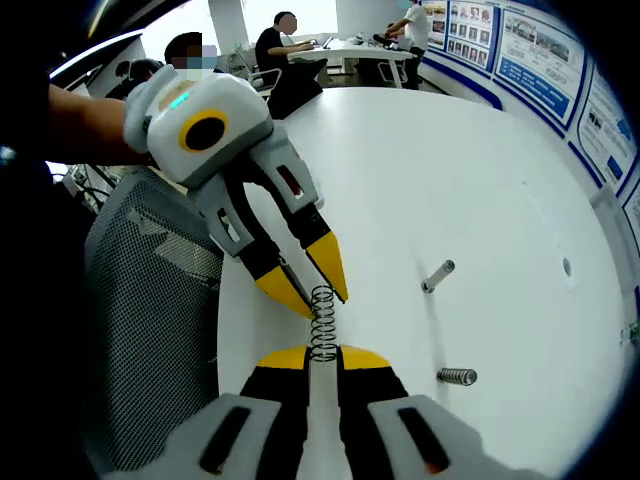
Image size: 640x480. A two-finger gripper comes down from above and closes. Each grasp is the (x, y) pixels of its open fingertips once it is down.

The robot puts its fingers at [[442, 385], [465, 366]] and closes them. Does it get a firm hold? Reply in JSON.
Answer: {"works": true}

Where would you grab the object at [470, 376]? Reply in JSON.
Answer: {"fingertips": [[450, 399], [458, 353]]}

